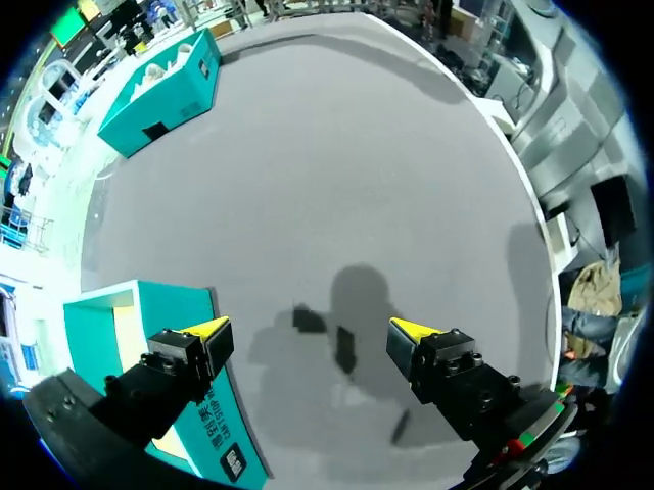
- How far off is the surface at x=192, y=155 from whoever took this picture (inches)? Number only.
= 13.8
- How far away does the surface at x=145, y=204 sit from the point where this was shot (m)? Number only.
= 0.337
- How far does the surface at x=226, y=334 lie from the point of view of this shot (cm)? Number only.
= 10.0
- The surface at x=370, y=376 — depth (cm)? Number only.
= 24.2
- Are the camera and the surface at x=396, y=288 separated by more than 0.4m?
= no
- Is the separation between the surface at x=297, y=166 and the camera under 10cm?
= no
